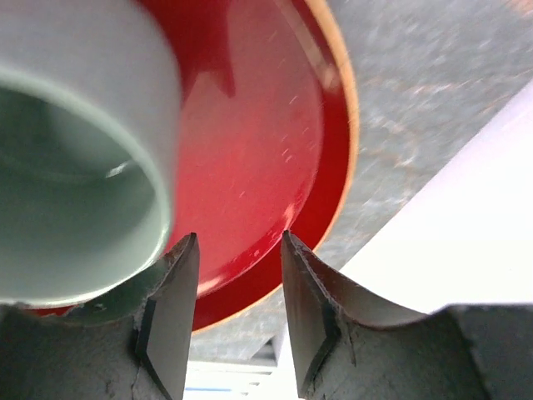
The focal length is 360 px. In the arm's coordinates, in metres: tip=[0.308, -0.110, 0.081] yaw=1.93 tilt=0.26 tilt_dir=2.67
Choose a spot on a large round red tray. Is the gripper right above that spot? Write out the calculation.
Large round red tray: at (259, 125)
Spot straight below the gripper: (215, 145)
Offset right in the image ≈ 0.025 m
Offset up in the image ≈ 0.011 m
Image right, in the arm's axes = (cos(yaw), sin(yaw)) = (cos(1.93), sin(1.93)) = (-0.352, 0.936)
Image up, in the arm's axes = (-sin(yaw), cos(yaw)) = (-0.936, -0.352)
Move = offset right × image right + offset up × image up = 0.025 × (-0.352, 0.936) + 0.011 × (-0.936, -0.352) = (-0.019, 0.020) m
Target = tip + move = (0.308, -0.110) + (-0.019, 0.020) = (0.289, -0.090) m
Distance to move = √((-0.019)² + 0.020²) = 0.028 m
Lined up (within 0.02 m)? 0.028 ≥ 0.02, so no
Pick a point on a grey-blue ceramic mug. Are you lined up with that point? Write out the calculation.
Grey-blue ceramic mug: at (17, 167)
Spot straight below the gripper: (215, 145)
Offset right in the image ≈ -0.098 m
Offset up in the image ≈ 0.010 m, after correcting for the viewing angle (in raw pixels, the point is below the landing spot)
Image right, in the arm's axes = (cos(yaw), sin(yaw)) = (cos(1.93), sin(1.93)) = (-0.352, 0.936)
Image up, in the arm's axes = (-sin(yaw), cos(yaw)) = (-0.936, -0.352)
Move = offset right × image right + offset up × image up = -0.098 × (-0.352, 0.936) + 0.010 × (-0.936, -0.352) = (0.025, -0.095) m
Target = tip + move = (0.308, -0.110) + (0.025, -0.095) = (0.333, -0.205) m
Distance to move = √(0.025² + (-0.095)²) = 0.098 m
Lined up (within 0.02 m)? 0.098 ≥ 0.02, so no
